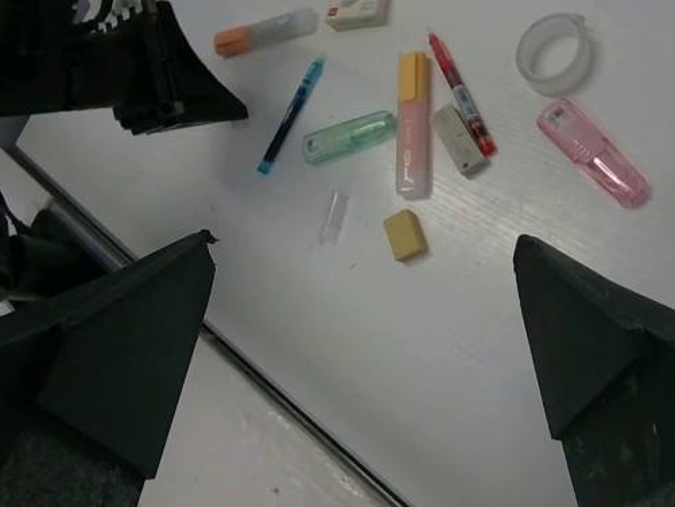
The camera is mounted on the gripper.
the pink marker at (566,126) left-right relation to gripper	right
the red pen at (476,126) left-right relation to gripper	right
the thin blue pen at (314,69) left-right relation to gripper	left
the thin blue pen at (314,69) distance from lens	18.8 inches
